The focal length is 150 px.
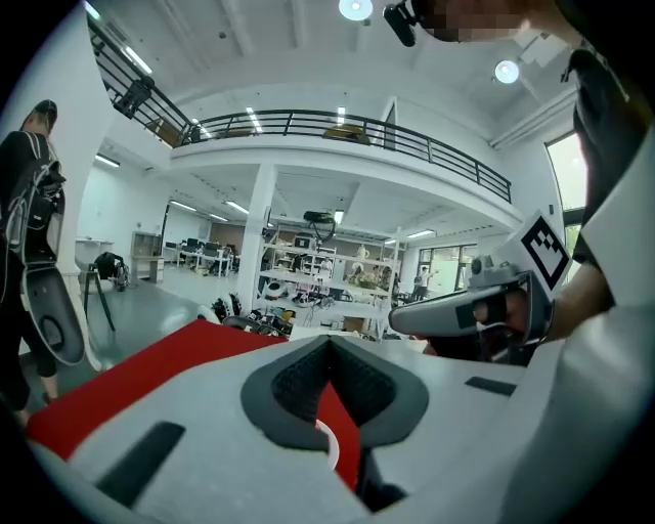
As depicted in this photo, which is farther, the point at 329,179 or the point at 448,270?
the point at 448,270

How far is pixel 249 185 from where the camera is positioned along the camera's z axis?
346.2cm

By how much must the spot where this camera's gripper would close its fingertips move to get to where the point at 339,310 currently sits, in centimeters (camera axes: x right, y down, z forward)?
(16.3, 70.7, 213.9)

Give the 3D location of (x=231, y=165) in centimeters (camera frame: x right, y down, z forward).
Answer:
(-161.5, -159.9, 211.7)

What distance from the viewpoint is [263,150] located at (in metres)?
2.059

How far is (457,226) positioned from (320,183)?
4237 mm

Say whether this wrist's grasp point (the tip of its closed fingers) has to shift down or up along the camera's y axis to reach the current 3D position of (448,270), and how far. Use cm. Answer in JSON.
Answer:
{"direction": "down", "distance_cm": 34.0}

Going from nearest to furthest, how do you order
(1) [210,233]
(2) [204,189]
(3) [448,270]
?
1. (2) [204,189]
2. (3) [448,270]
3. (1) [210,233]

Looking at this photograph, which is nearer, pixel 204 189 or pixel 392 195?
pixel 392 195

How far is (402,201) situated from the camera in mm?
3225

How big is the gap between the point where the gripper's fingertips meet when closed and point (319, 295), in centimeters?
225.2

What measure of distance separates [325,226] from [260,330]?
1707 millimetres

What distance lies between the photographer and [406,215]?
4000mm

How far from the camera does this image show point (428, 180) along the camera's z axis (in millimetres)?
2089

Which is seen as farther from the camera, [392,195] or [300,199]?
[300,199]

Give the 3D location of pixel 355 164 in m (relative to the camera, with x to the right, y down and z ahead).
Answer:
(0.413, -1.428, 2.067)

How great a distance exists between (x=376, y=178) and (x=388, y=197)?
1.242 meters

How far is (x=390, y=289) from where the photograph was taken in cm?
215.6

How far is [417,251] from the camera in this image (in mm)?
5750

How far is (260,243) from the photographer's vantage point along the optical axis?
7.061 feet

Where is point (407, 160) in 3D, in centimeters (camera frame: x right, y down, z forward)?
(123.9, -155.1, 199.5)

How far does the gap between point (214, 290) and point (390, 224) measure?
5.803 meters

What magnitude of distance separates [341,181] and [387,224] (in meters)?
2.995

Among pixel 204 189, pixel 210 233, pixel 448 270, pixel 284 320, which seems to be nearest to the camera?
pixel 284 320

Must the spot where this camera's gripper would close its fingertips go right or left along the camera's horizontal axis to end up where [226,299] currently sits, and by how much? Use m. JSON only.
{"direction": "left", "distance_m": 1.290}

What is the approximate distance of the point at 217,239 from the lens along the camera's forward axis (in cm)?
597.6

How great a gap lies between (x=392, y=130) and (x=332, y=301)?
11.434 ft
